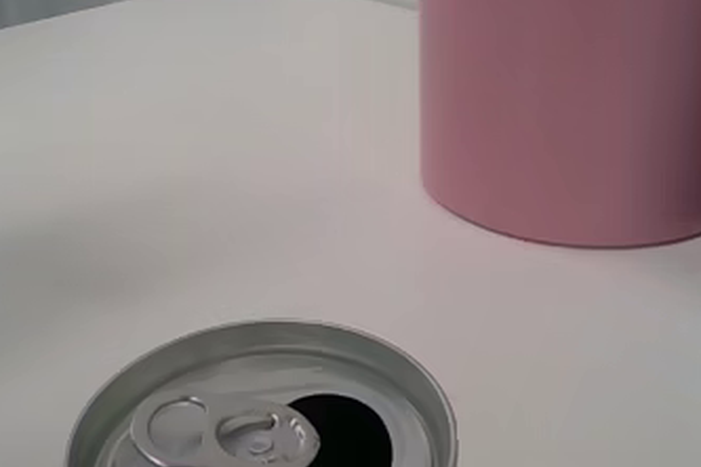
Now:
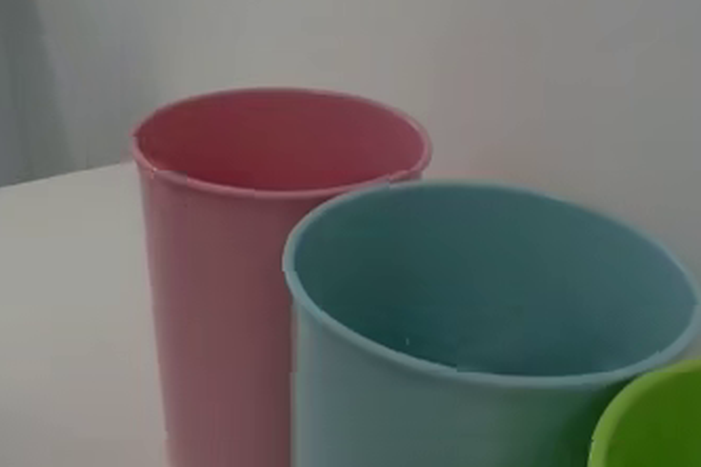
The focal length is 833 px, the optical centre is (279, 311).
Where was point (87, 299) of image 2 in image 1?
[232, 80]
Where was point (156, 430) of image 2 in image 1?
[400, 178]
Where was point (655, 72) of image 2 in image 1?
out of view
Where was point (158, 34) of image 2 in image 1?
out of view
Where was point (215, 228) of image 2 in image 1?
out of view
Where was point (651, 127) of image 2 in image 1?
out of view
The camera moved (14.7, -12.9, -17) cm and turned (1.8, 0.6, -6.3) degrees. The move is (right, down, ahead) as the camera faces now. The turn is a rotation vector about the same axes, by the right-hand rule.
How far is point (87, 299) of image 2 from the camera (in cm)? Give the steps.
Match in image 1: (232, 80)
Lens distortion: small
With the camera's turn undone = (232, 80) rotated by (-1.8, -0.6, 6.3) degrees = (248, 104)
Shift in y = 104 - 299 = -195 px
Pixels from centre = 104 - 311 = -207 px
Depth = (focal length * move down - pixels from centre * move ahead) / shift = (833 * (-12.9) - (-207) * (-17)) / (-195) = (-10745.7 - 3519) / (-195) = -14264.7 / (-195) = 73.2 cm
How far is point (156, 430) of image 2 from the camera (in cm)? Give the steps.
Match in image 1: (400, 178)
Lens distortion: small
With the camera's turn undone = (400, 178) rotated by (-1.8, -0.6, 6.3) degrees = (403, 218)
Shift in x = 403 - 156 = 247 px
Pixels from centre = 403 - 279 = 124 px
Depth = (focal length * move right - pixels from centre * move ahead) / shift = (833 * 14.7 - 124 * (-17)) / 247 = (12245.1 - (-2108)) / 247 = 14353.1 / 247 = 58.1 cm
